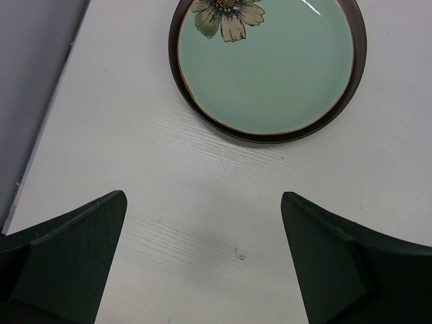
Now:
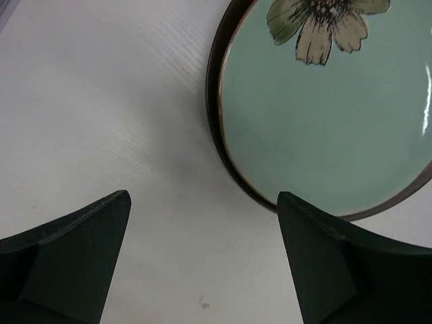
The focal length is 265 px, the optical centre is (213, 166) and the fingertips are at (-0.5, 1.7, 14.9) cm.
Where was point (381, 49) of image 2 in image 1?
[278, 14]
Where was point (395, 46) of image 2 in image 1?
[285, 8]
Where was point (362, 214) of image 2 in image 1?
[322, 122]
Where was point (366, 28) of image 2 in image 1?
[261, 8]
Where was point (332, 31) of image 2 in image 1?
[240, 18]
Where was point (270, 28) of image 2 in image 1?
[200, 30]
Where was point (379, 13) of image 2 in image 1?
out of view
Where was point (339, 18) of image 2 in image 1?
[241, 10]
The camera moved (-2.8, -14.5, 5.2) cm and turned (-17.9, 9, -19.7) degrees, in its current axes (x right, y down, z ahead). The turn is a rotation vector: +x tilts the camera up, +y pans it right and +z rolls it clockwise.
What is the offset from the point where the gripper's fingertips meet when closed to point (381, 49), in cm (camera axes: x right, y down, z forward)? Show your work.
Match in image 1: (278, 14)
Lens distortion: small
Corrected for the turn = (278, 14) rotated by (17.9, -9, 19.7) degrees = (319, -77)
Disparity in y = -77 - 49 = -126 px
Pixels from centre = -77 - 166 = -243 px
Depth = (focal length · move down - pixels from centre · move ahead) / disparity = (265 · (-14.5) - (-243) · 5.2) / (-126) = (-3842.5 - (-1263.6)) / (-126) = -2578.9 / (-126) = 20.5 cm
Right of the camera ≈ 13.3 cm
Down from the camera ≈ -9.2 cm
Offset = (right, down, depth) - fingertips = (13.3, -9.2, 20.5) - (-0.5, 1.7, 14.9) = (13.8, -10.9, 5.6) cm
Between the fingers? no
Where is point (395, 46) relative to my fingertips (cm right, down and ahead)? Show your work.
Match in image 1: (285, 8)
Lens distortion: small
Corrected for the turn = (285, 8) rotated by (17.9, -9, 19.7) degrees = (329, -81)
Disparity in y = -81 - 46 = -127 px
Pixels from centre = -81 - 166 = -247 px
Depth = (focal length · move down - pixels from centre · move ahead) / disparity = (265 · (-14.5) - (-247) · 5.2) / (-127) = (-3842.5 - (-1284.4)) / (-127) = -2558.1 / (-127) = 20.1 cm
Right of the camera ≈ 14.0 cm
Down from the camera ≈ -9.3 cm
Offset = (right, down, depth) - fingertips = (14.0, -9.3, 20.1) - (-0.5, 1.7, 14.9) = (14.5, -11.0, 5.2) cm
Between the fingers? no
